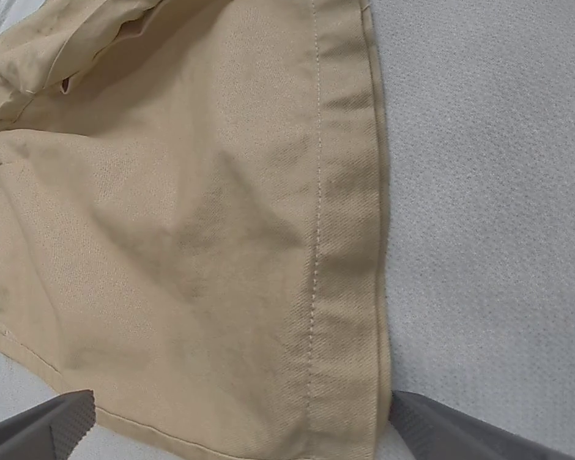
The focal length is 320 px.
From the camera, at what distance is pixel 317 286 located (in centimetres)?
10.4

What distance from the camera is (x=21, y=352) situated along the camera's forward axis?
0.187 metres

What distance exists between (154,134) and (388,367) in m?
0.152

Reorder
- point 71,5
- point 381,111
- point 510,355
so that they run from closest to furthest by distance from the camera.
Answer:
point 510,355
point 381,111
point 71,5

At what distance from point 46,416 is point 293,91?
0.134 metres

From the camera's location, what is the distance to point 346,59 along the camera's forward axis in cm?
11.5

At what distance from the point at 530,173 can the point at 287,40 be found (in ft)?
0.345

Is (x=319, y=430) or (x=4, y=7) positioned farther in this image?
(x=4, y=7)

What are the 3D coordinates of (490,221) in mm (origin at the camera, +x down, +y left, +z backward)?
(-3, -63, -91)

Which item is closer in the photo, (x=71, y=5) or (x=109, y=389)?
(x=109, y=389)

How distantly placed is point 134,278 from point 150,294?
1.3 cm

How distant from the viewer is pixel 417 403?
3.17 inches

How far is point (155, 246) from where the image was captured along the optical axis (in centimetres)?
13.4

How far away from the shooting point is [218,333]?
12.1 cm

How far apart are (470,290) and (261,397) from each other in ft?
0.265

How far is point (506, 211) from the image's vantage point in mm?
89

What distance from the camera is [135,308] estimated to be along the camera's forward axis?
0.460 feet

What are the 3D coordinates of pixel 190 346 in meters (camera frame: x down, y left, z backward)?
(0.050, 0.041, -0.127)

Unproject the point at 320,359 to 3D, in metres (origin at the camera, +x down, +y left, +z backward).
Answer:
(0.043, -0.012, -0.102)

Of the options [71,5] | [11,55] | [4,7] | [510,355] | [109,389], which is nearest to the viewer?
[510,355]

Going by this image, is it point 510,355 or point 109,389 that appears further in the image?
point 109,389

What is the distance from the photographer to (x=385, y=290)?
0.330 ft
